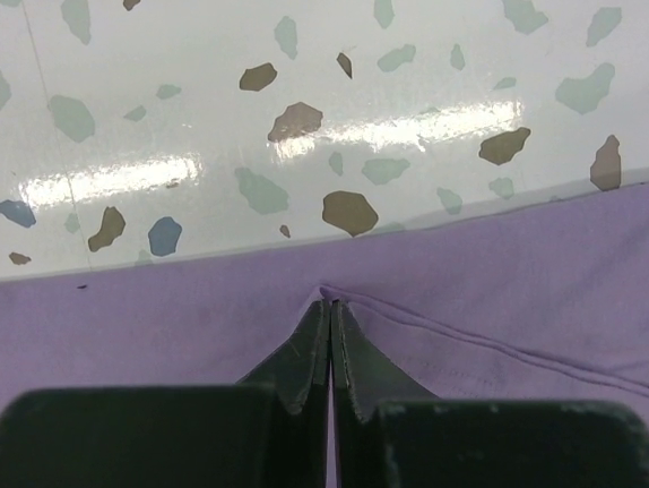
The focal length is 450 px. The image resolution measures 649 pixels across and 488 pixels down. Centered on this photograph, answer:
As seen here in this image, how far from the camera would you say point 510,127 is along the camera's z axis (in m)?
0.162

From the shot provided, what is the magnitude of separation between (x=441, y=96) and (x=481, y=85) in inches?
0.58

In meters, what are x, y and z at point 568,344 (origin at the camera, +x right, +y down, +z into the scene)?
(0.091, 0.038, 0.162)

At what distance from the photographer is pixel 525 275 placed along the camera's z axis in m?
0.159

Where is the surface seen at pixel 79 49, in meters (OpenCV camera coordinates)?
(-0.087, -0.069, 0.161)

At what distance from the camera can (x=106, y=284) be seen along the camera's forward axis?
0.559 feet

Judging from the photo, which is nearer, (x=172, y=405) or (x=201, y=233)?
(x=172, y=405)

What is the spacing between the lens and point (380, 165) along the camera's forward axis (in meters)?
0.165

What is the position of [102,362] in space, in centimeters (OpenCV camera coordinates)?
(-8.7, 4.6, 17.3)

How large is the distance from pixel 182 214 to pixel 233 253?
0.024 metres

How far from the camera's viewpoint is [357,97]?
0.530ft

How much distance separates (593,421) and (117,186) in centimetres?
17.1

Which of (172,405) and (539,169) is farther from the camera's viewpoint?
(539,169)

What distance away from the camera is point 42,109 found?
0.165 m

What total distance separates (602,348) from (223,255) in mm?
147

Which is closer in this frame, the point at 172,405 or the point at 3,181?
the point at 172,405

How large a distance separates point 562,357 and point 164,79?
0.179 meters

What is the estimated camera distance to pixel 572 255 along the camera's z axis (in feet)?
0.516

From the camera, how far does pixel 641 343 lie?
0.529 feet

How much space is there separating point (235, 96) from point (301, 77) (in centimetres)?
2.5

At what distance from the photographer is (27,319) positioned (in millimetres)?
172
